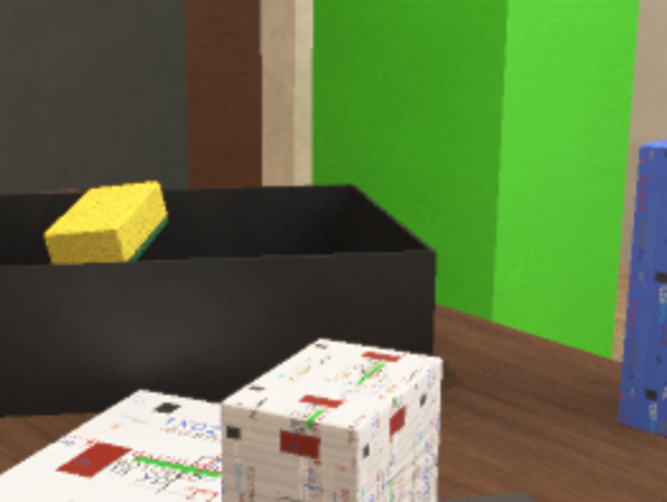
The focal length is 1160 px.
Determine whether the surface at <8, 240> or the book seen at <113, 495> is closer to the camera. The book seen at <113, 495>
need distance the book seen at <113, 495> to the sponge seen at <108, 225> ~33 cm
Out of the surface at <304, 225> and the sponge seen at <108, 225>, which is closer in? The sponge seen at <108, 225>
